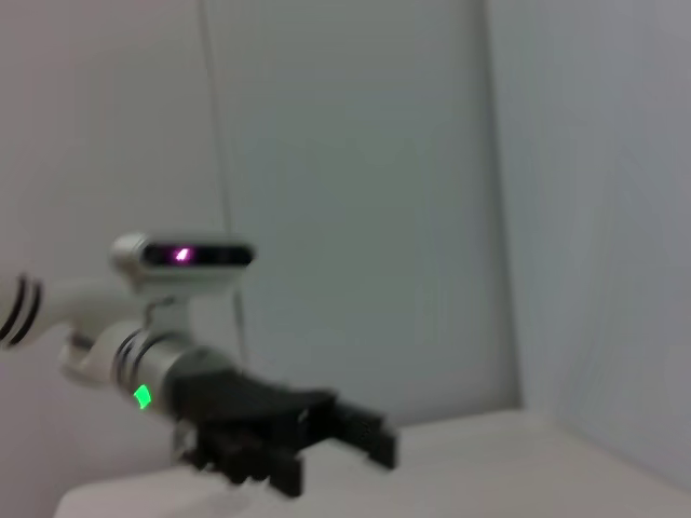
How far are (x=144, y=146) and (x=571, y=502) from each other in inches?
23.29

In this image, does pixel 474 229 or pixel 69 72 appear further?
pixel 474 229

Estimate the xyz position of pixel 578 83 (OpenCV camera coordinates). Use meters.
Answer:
(0.247, -0.194, 0.722)

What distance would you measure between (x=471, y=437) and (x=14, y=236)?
0.585 m

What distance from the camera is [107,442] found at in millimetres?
770

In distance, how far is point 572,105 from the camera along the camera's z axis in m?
0.735

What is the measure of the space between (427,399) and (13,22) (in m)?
0.667

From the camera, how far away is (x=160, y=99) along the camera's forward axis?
29.75 inches

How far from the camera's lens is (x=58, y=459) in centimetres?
75.6

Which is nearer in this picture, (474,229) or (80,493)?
(80,493)

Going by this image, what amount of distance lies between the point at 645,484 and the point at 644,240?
248 millimetres

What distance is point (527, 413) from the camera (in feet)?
2.973

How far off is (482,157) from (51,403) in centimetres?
61.5

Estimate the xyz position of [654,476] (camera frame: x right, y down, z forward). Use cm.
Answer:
(31.4, 22.5, 68.7)

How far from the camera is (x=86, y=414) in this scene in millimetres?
760

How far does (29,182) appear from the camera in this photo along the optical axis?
71.9cm

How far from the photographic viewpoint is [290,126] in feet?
2.641

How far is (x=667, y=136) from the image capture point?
0.610 metres

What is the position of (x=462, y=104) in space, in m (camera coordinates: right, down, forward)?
(0.146, -0.209, 0.874)

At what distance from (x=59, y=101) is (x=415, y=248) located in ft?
1.498
